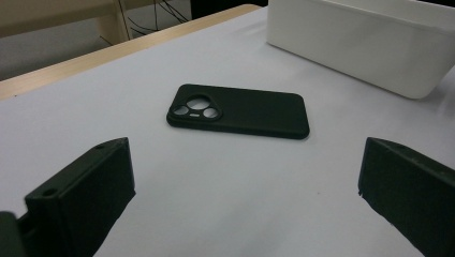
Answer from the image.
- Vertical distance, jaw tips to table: 10.8 centimetres
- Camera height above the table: 19.2 centimetres
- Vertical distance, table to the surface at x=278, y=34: 3.0 centimetres
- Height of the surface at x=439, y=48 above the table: 7.9 centimetres
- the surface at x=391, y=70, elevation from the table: 3.8 centimetres
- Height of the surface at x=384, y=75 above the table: 2.8 centimetres
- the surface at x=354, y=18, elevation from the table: 8.6 centimetres
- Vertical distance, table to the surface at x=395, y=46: 6.8 centimetres
